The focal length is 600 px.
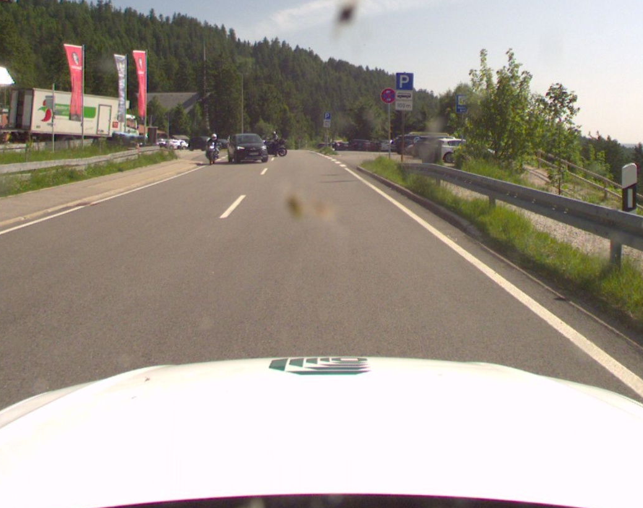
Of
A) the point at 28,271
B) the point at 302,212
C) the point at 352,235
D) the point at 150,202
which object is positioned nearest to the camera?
the point at 28,271

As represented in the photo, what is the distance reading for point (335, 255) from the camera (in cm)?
758

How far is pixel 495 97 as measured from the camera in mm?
21521

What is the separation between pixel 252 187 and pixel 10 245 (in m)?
8.95

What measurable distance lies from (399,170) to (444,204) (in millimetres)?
6798

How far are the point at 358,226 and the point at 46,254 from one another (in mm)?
4653

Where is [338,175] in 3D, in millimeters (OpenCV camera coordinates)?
(665, -2789, 21421)

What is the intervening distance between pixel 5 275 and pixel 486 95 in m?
19.2

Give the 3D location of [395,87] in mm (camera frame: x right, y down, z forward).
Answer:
(2499, -5410, 19251)

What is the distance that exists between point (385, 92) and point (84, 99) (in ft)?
75.9

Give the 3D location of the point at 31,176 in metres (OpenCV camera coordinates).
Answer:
(-8.02, -2.10, 16.42)

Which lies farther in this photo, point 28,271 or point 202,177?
point 202,177

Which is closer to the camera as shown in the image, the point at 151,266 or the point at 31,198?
the point at 151,266

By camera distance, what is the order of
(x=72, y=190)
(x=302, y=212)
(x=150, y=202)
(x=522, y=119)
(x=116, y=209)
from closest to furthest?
1. (x=302, y=212)
2. (x=116, y=209)
3. (x=150, y=202)
4. (x=72, y=190)
5. (x=522, y=119)

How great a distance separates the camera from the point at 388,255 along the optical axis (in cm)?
760

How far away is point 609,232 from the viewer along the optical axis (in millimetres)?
6003

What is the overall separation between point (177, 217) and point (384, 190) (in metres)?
6.24

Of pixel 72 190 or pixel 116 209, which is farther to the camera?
pixel 72 190

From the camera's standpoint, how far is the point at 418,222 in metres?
10.2

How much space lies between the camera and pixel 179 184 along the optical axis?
748 inches

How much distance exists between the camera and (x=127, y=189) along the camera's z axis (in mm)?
17832

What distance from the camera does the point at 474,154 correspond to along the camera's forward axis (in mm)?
21050

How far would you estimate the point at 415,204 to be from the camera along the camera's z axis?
12.6m
